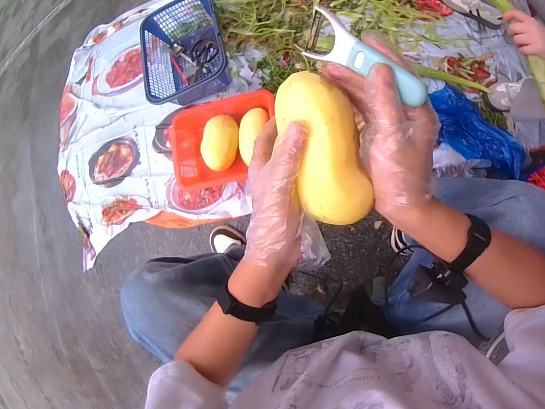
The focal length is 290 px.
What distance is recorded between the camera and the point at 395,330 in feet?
1.384

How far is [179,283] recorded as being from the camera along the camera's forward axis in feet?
1.227

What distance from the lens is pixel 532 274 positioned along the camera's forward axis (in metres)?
0.207

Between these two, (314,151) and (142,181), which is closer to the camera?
(314,151)

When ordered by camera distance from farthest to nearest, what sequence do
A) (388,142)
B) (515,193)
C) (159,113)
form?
(159,113), (515,193), (388,142)

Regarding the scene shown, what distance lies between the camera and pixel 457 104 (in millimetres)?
676

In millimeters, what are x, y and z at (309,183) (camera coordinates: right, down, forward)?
(33, -19, 259)

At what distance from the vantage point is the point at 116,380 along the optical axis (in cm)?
91.0

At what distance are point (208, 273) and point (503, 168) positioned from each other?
0.853 metres

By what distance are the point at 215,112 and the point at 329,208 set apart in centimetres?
64.8

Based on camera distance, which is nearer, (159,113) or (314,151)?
(314,151)

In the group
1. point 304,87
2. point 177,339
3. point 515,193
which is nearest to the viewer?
point 304,87

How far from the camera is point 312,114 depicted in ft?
0.792

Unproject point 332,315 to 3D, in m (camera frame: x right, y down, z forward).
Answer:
(0.099, 0.195, 0.476)

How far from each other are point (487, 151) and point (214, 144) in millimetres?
779

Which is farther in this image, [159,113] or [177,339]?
[159,113]

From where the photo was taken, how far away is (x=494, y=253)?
232 millimetres

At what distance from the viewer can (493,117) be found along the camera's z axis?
0.688m

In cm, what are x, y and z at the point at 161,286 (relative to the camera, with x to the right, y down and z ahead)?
(-15.2, 10.5, 35.8)

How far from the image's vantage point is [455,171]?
2.268ft

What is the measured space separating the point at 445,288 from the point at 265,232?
0.623 ft

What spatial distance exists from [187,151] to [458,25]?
3.186 ft

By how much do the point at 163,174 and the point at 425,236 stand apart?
0.794 m
